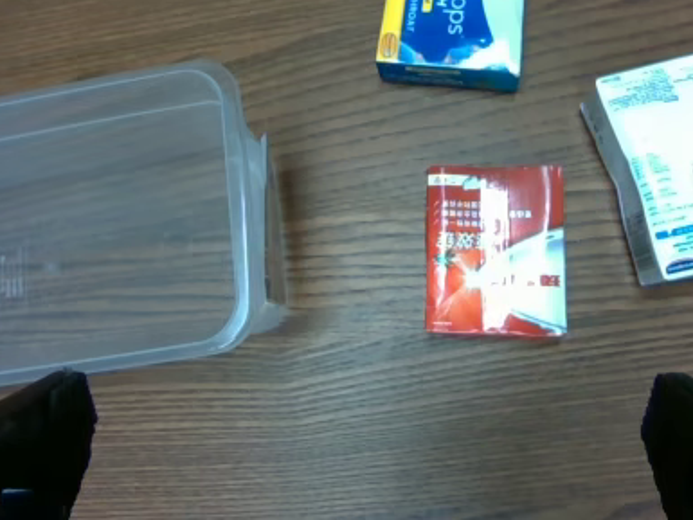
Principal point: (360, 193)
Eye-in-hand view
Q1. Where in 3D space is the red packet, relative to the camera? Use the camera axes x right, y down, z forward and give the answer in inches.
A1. (2.8, 0.3, 11.9)

